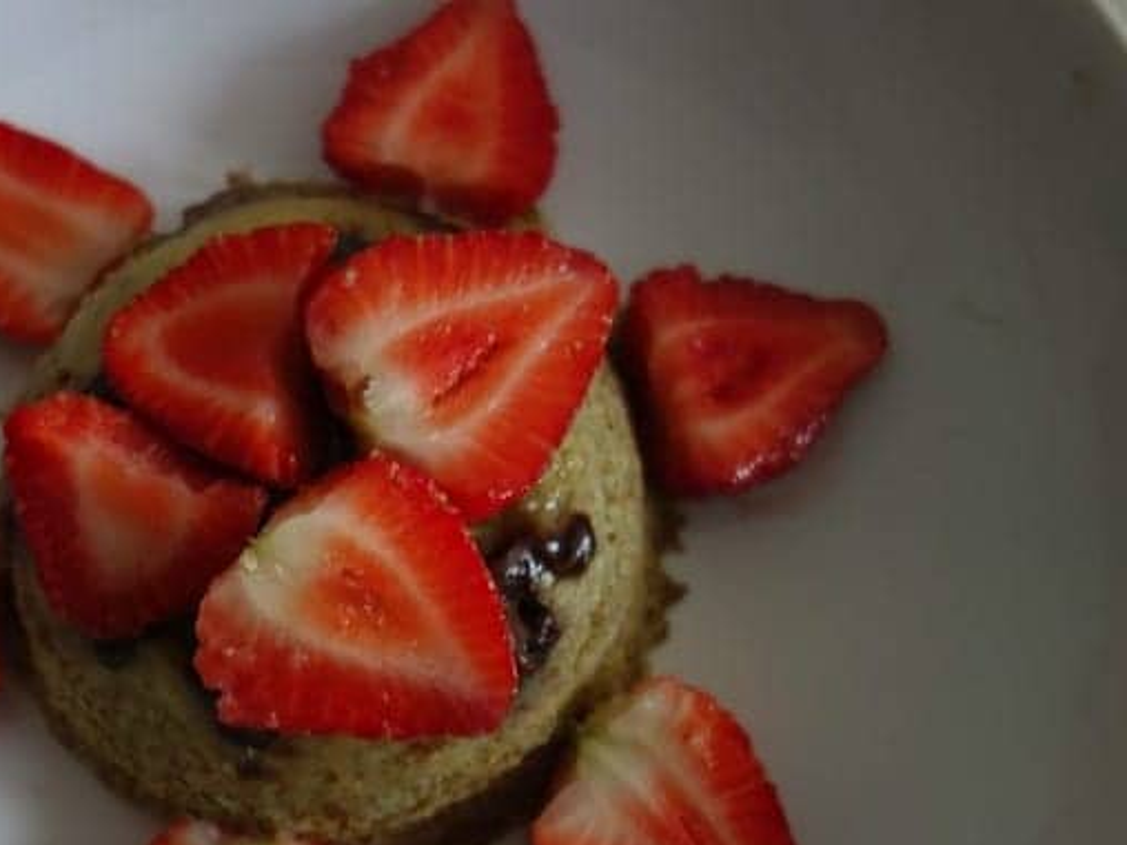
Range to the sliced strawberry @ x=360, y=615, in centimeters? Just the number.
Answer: 34.0
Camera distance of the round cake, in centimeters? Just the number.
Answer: 36.8
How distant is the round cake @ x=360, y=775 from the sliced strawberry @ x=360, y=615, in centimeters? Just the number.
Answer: 3.4
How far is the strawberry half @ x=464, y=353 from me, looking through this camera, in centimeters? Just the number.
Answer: 35.0
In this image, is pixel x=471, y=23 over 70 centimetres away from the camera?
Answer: no
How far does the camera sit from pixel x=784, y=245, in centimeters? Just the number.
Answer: 38.6
